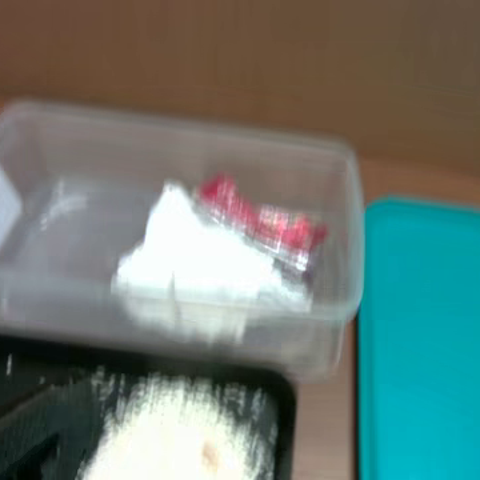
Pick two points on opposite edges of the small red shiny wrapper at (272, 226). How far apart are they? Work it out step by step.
Actual size ≈ 12.4 cm
Endpoints: (201, 188), (315, 250)
Apparent size = √((315 - 201)² + (250 - 188)²) = 130 px
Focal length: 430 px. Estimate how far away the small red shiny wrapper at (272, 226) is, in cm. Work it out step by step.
Depth = focal length × actual size / apparent size = 430 × 12.4 / 130 = 41.0 cm
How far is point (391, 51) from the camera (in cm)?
47.5
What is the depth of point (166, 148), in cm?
40.9
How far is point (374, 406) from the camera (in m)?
0.361
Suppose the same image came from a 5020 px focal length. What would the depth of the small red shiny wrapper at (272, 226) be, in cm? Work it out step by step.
Depth = focal length × actual size / apparent size = 5020 × 12.4 / 130 = 478.8 cm
